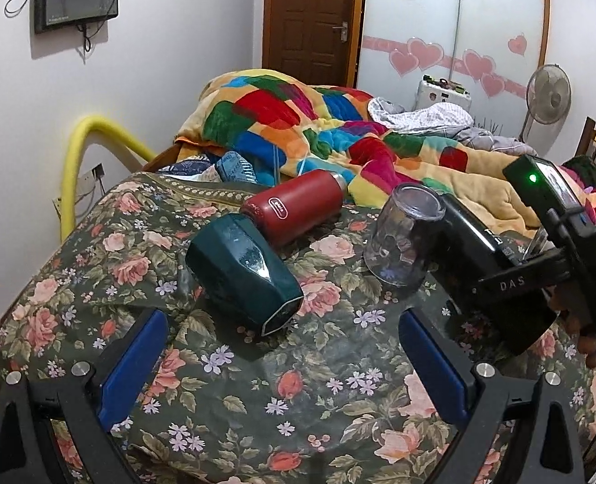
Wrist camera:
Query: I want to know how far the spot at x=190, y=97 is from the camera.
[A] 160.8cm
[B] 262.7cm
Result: A
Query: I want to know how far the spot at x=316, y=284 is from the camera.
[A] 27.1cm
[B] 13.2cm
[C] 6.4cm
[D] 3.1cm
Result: A
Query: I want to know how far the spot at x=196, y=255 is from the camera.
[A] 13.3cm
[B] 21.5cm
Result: B
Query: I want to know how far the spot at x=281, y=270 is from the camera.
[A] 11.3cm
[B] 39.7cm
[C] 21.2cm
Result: C
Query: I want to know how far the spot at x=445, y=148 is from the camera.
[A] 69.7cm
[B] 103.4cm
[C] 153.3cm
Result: A
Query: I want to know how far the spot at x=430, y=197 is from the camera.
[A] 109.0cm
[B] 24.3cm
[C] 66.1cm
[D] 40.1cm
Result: B
